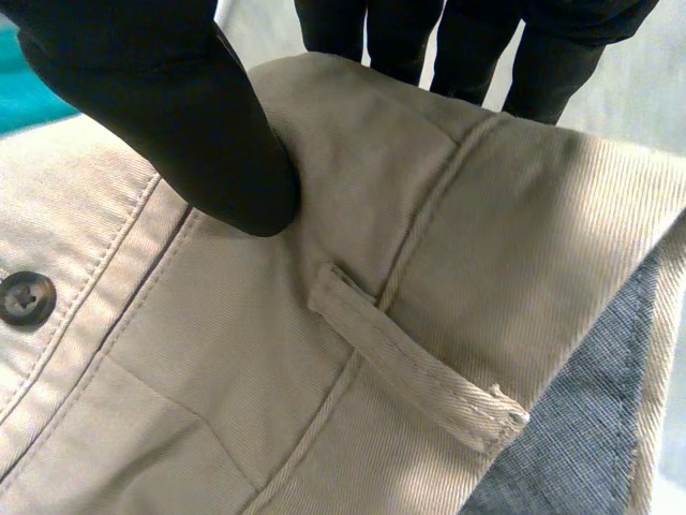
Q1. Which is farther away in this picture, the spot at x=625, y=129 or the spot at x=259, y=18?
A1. The spot at x=259, y=18.

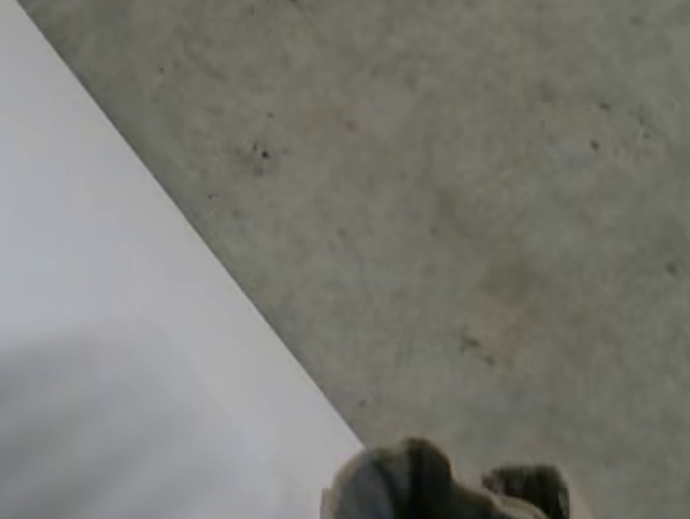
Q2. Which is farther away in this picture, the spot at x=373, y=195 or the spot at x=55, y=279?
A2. The spot at x=373, y=195.

